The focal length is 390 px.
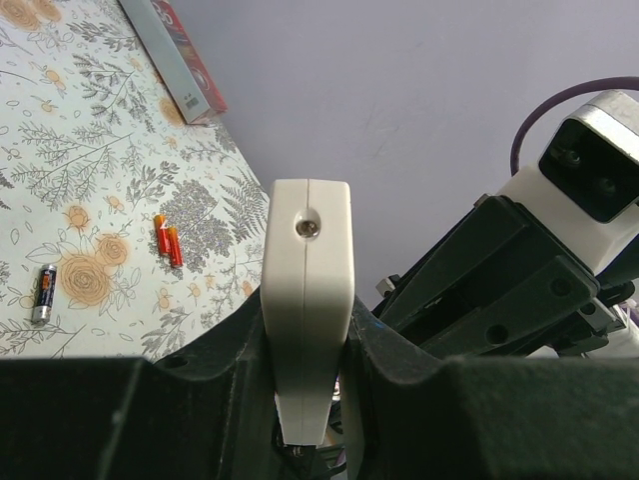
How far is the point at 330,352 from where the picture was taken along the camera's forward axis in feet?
0.312

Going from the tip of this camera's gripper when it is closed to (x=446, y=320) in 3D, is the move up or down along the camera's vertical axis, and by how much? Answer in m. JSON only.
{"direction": "down", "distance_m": 0.019}

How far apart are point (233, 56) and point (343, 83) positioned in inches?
7.14

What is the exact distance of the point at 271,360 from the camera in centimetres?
11.0

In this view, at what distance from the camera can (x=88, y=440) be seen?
0.030m

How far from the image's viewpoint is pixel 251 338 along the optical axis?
0.091 m

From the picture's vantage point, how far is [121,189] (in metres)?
0.381

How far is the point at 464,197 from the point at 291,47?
363 millimetres

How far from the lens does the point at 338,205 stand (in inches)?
3.52

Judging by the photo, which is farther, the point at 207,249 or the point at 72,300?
the point at 207,249

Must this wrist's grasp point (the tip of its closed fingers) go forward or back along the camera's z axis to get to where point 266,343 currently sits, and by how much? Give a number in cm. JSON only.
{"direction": "back", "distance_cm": 5.2}

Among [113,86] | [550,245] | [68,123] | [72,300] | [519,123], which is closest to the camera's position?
[550,245]

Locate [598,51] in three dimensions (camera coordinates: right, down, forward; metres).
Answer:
(0.383, -0.256, 0.517)

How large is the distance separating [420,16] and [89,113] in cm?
44.8

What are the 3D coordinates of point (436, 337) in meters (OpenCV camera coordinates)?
(0.055, 0.041, 0.173)

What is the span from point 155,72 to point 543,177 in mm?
494

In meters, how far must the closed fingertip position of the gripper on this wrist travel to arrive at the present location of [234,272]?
0.350

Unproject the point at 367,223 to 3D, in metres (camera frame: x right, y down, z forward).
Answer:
(0.099, -0.036, 0.693)

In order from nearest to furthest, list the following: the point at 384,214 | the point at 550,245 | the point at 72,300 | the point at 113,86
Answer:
1. the point at 550,245
2. the point at 72,300
3. the point at 113,86
4. the point at 384,214

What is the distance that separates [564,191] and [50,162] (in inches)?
14.50

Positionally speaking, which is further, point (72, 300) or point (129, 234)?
point (129, 234)

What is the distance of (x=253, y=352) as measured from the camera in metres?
0.084

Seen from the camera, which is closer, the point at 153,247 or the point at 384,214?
the point at 153,247

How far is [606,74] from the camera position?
1.726 ft

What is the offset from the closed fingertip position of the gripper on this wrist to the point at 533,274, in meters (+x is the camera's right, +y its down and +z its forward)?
(0.098, -0.005, 0.019)

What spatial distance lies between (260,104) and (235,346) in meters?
0.610

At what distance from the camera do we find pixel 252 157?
678 mm
